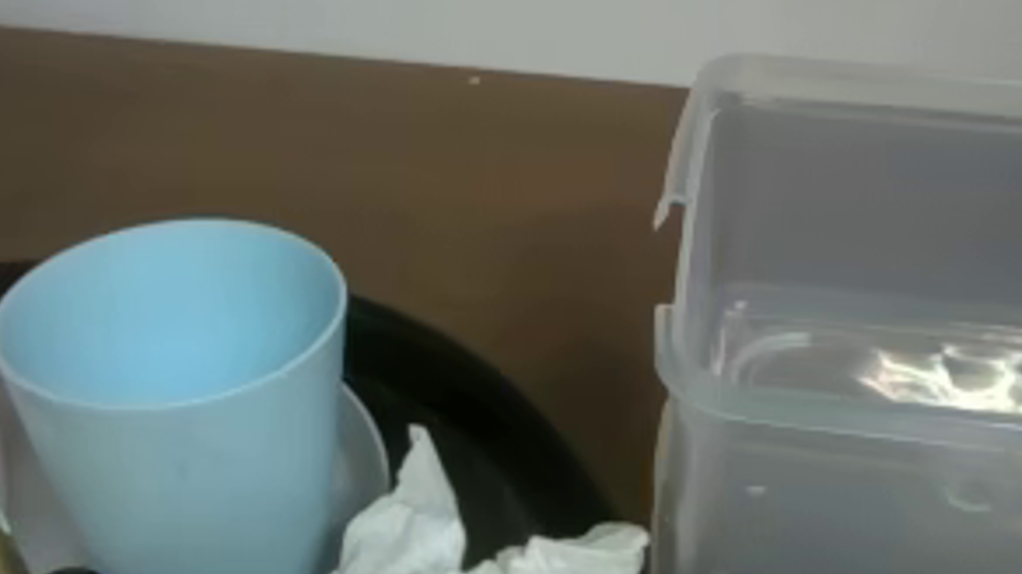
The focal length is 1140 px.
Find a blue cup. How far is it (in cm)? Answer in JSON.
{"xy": [166, 337], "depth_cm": 29.1}
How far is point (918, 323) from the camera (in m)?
0.421
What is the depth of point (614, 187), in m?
0.520
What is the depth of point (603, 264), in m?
0.462
